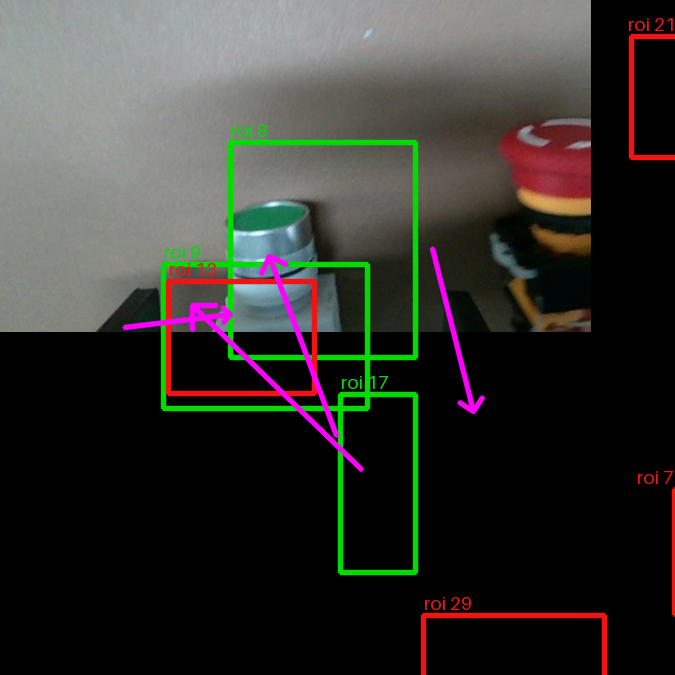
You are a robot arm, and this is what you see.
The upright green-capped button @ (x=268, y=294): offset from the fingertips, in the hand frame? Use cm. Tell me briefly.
To get to the upright green-capped button @ (x=268, y=294): 0.9cm left, 1.1cm up and 1.8cm back.
